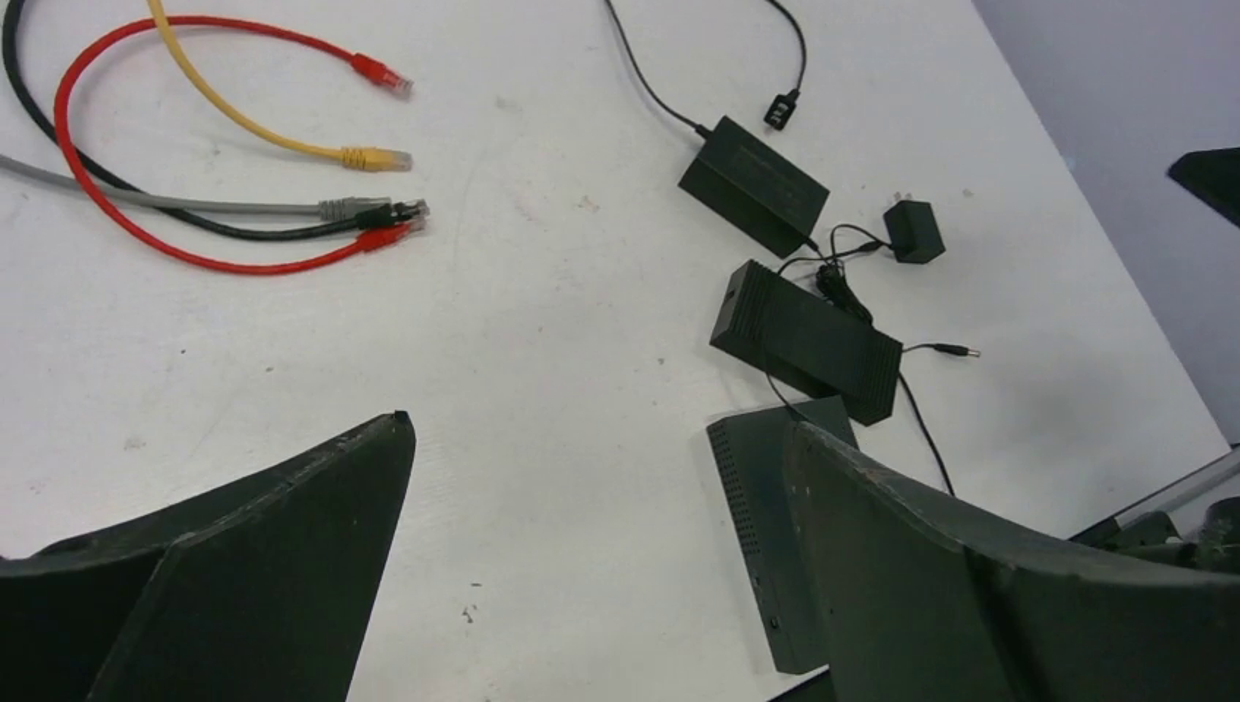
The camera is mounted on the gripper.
Is the black box at <742, 179> too big across to fit between gripper fingers set to 14 cm? No
Where the plug at <781, 108> currently is, that's where the black box at <742, 179> should go; what's the move in the camera's left/right, up/down and forward/back directions? 4.9 cm to the right; 8.1 cm up; 7.2 cm forward
